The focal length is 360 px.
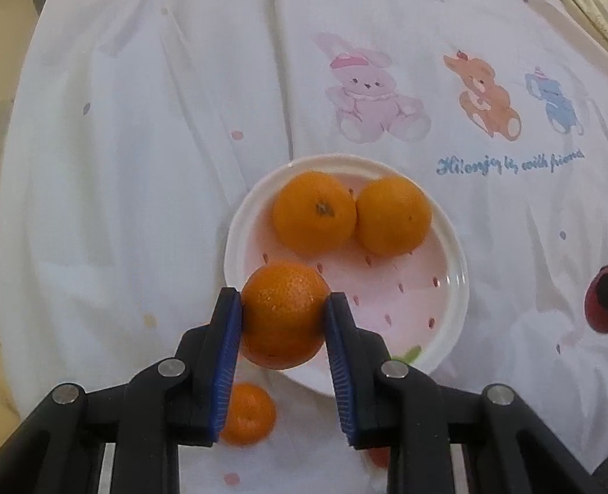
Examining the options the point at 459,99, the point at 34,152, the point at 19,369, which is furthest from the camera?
the point at 459,99

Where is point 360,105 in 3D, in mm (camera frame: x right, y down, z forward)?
(59, -143, 341)

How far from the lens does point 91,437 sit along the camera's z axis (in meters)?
0.062

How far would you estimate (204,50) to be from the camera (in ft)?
1.029

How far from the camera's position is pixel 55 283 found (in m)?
0.210

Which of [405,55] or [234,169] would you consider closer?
[234,169]

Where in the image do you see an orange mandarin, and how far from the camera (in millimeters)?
(284,323), 120 millimeters

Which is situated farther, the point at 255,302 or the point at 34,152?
the point at 34,152

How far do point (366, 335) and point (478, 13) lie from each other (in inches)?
23.98

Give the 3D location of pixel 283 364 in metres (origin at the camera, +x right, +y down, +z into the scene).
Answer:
(-0.007, 0.044, 0.128)

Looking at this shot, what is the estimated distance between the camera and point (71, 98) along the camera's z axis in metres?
0.243

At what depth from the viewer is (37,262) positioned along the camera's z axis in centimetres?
21.6

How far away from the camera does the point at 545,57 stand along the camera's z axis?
0.459 meters

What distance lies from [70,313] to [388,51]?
16.71 inches

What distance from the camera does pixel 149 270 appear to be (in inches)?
9.20

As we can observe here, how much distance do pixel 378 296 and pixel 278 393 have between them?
0.365ft

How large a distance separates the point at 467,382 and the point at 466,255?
11.5cm

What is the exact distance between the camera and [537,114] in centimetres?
39.5
